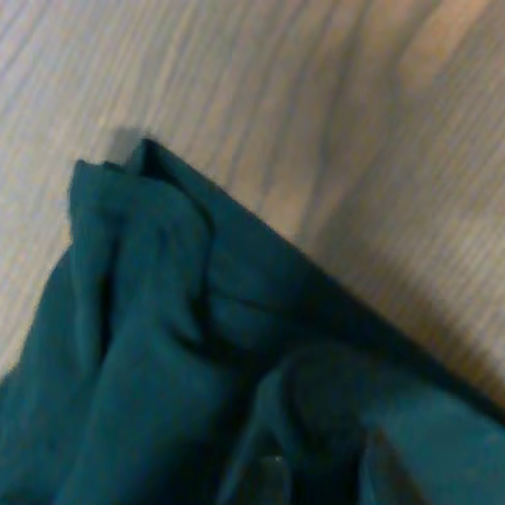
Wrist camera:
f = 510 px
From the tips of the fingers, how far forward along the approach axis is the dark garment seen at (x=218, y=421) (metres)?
Roughly 0.111 metres.
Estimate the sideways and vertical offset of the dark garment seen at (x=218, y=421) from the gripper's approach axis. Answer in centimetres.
5.0 centimetres left, then 8.4 centimetres down.
